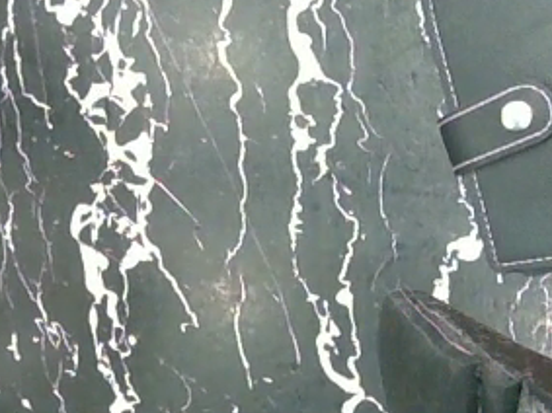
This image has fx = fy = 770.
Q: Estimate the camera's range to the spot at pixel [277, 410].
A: 35.1 centimeters
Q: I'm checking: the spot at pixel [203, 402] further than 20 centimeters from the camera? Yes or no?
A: yes
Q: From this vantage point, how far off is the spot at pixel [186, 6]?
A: 34.5 centimeters
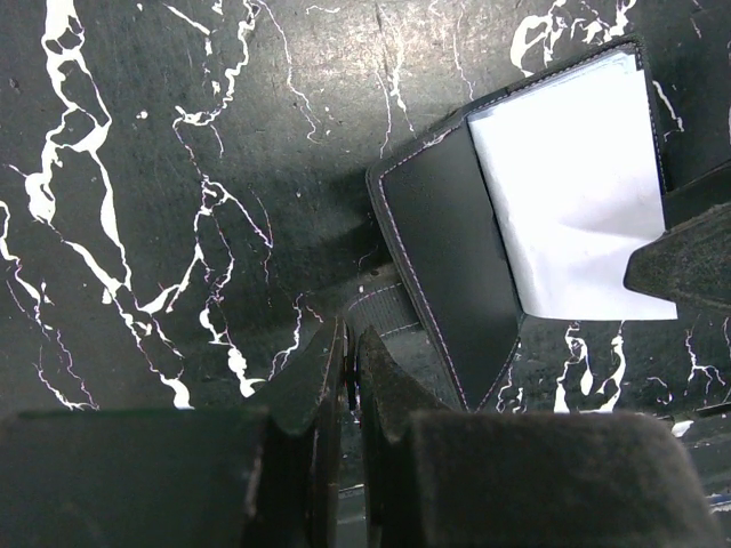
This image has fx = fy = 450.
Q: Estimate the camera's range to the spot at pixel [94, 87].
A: 17.7 centimeters
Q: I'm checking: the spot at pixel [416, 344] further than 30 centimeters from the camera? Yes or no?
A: no
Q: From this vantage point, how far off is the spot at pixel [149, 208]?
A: 19.3 centimeters
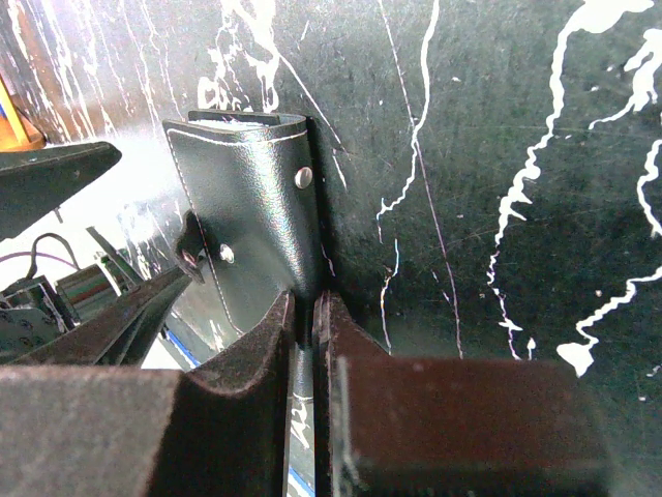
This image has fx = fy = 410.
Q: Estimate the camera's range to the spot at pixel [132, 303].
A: 16.8 centimeters
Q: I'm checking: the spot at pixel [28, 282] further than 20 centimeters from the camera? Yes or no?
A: yes
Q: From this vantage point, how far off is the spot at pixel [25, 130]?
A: 45.1 centimeters
